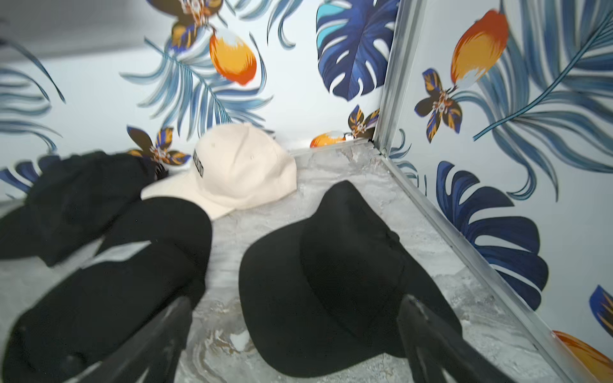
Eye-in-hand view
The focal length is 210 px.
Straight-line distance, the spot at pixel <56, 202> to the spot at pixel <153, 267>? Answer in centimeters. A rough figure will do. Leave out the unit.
20

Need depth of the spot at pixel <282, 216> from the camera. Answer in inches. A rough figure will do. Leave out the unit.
14

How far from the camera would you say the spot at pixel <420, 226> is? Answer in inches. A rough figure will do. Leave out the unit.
13

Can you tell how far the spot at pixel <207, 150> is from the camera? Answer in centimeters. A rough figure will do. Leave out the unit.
35

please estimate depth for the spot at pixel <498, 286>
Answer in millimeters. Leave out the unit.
267

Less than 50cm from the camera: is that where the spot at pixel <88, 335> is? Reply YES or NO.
YES

